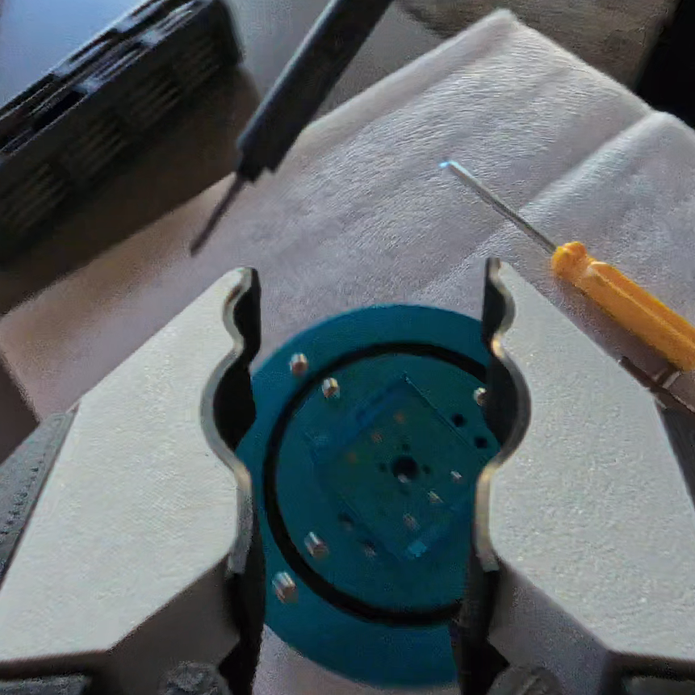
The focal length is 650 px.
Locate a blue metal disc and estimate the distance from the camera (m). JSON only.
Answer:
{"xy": [372, 477], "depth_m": 0.204}

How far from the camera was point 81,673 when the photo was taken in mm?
64

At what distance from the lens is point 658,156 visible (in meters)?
0.301

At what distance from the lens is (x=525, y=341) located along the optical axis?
0.105 meters

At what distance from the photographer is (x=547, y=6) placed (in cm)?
143.2

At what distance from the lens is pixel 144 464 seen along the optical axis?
0.086 meters

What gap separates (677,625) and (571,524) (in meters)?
0.015

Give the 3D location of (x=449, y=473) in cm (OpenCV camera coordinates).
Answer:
(3.3, 3.9, 20.3)

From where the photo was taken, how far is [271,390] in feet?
0.721

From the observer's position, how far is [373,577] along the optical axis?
0.626 feet

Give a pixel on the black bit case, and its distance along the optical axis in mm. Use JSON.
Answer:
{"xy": [78, 125], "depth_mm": 293}

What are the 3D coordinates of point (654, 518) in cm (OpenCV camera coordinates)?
(3.6, 2.0, 7.5)

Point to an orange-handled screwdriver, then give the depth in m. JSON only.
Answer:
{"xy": [628, 309], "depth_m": 0.248}

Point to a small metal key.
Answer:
[659, 380]

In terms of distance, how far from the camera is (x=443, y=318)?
0.230 m
